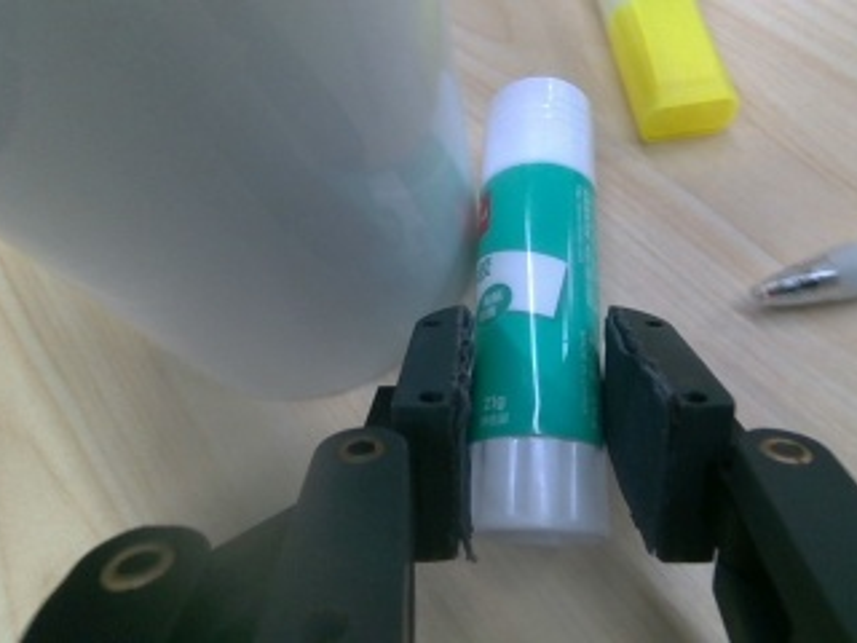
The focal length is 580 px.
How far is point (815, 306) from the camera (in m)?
0.126
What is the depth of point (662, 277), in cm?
13.3
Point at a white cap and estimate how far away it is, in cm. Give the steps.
Pixel: (539, 132)
Endpoints: (488, 129), (590, 129)
Span in pixels = 590 − 488 = 102 px
Physical span ≈ 2.2 cm
Depth = focal length × physical span ÷ span in pixels = 580 × 2.2 ÷ 102 = 12.5 cm
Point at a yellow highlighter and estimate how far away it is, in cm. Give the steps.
Pixel: (673, 73)
Endpoints: (623, 76), (712, 48)
Span in pixels = √((712 − 623)² + (76 − 48)²) = 93 px
Physical span ≈ 2.2 cm
Depth = focal length × physical span ÷ span in pixels = 580 × 2.2 ÷ 93 = 13.7 cm
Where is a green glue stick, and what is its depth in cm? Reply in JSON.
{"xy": [539, 502], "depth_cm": 8.1}
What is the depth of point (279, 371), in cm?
11.5
